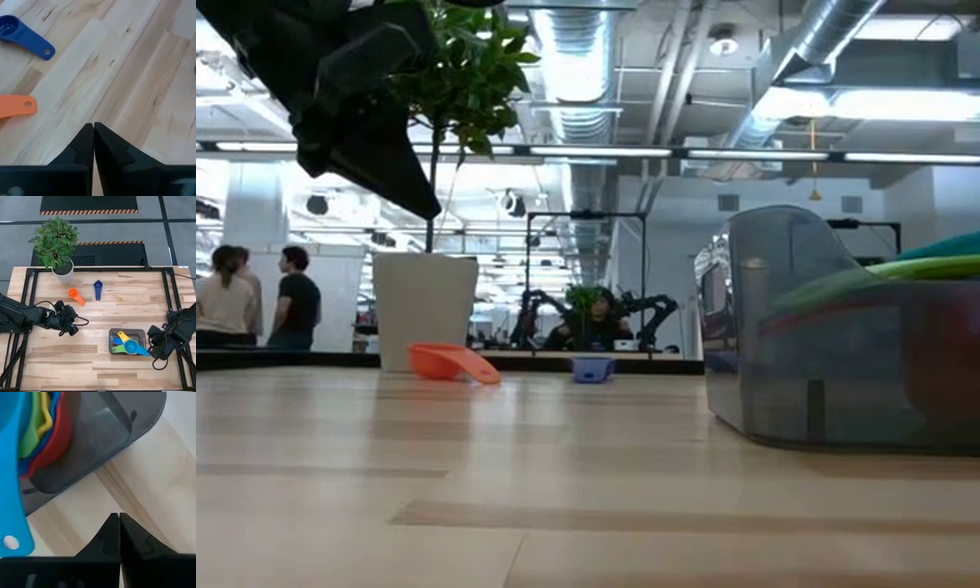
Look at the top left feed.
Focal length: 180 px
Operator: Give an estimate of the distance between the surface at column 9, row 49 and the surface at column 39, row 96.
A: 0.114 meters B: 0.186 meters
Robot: A
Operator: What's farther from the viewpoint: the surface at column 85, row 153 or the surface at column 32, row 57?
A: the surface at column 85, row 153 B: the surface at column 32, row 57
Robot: B
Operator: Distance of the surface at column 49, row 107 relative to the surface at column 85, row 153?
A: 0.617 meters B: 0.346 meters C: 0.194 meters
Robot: C
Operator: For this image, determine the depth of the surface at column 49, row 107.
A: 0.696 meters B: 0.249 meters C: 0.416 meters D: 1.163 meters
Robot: B
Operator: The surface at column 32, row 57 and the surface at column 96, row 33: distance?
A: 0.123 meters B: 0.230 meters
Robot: A
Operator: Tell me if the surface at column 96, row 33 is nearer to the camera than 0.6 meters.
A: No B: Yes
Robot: B
